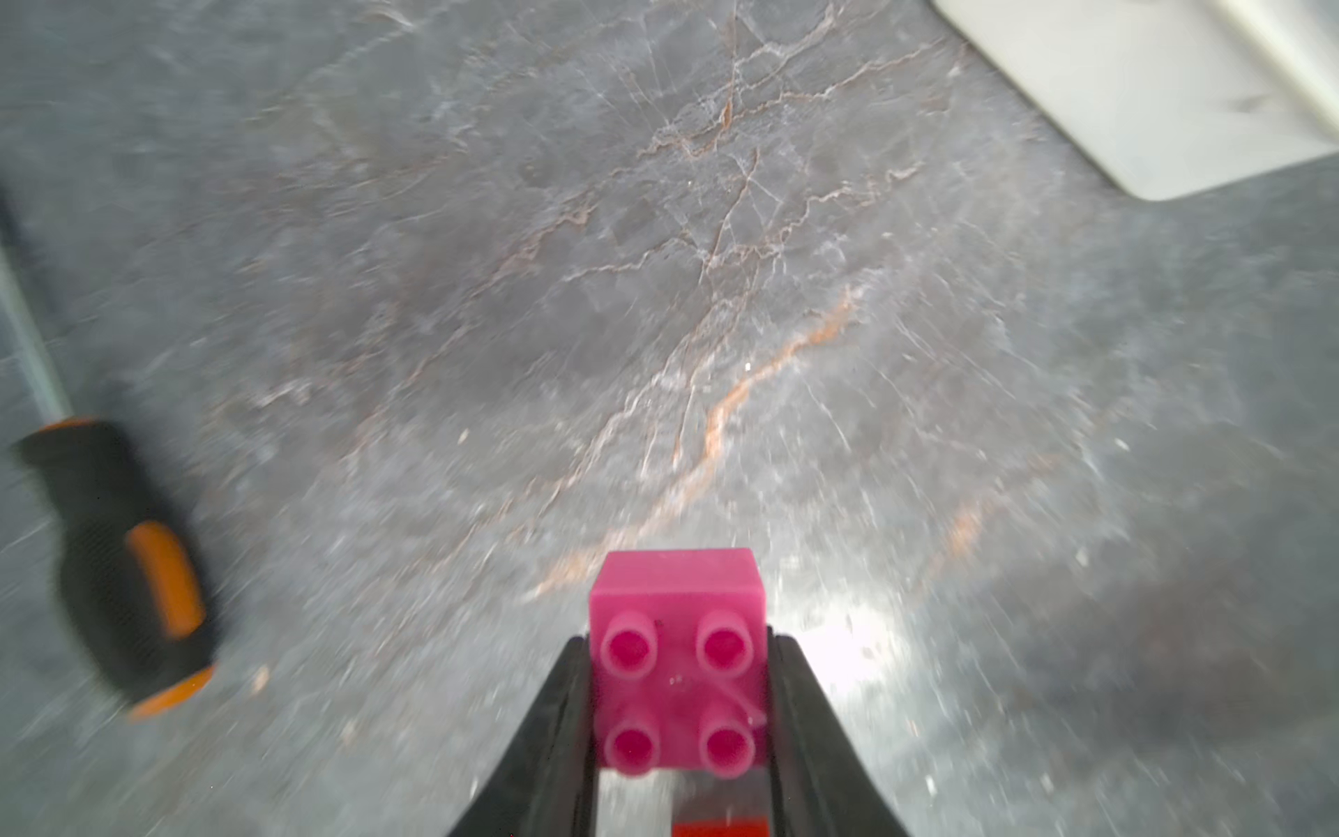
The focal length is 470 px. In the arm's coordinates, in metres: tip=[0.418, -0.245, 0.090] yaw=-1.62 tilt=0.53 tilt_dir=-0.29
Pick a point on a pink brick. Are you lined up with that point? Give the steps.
Pink brick: pixel (676, 602)
Going straight down, the gripper lands at: (675, 672)
Offset right in the image ~ -0.002 m
Offset up in the image ~ 0.018 m
Image right, in the arm's axes = (cos(yaw), sin(yaw)) = (cos(-1.62), sin(-1.62)) = (-0.049, -0.999)
Image up, in the arm's axes = (-sin(yaw), cos(yaw)) = (0.999, -0.049)
Move = offset right * image right + offset up * image up = -0.002 * (-0.049, -0.999) + 0.018 * (0.999, -0.049) = (0.018, 0.001) m
Goal = tip + move = (0.418, -0.245) + (0.018, 0.001) = (0.436, -0.244) m
Distance to move = sqrt(0.018**2 + 0.001**2) = 0.018 m
Lined up (within 0.02 m)? 0.018 < 0.02, so yes
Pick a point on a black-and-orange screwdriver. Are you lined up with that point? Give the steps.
Black-and-orange screwdriver: pixel (127, 579)
Going straight down, the gripper lands at: (675, 672)
Offset right in the image ~ -0.141 m
Offset up in the image ~ 0.009 m
Image right, in the arm's axes = (cos(yaw), sin(yaw)) = (cos(-1.62), sin(-1.62)) = (-0.049, -0.999)
Image up, in the arm's axes = (-sin(yaw), cos(yaw)) = (0.999, -0.049)
Move = offset right * image right + offset up * image up = -0.141 * (-0.049, -0.999) + 0.009 * (0.999, -0.049) = (0.016, 0.140) m
Goal = tip + move = (0.418, -0.245) + (0.016, 0.140) = (0.434, -0.105) m
Distance to move = sqrt(0.016**2 + 0.140**2) = 0.141 m
Lined up (within 0.02 m)? 0.141 >= 0.02, so no
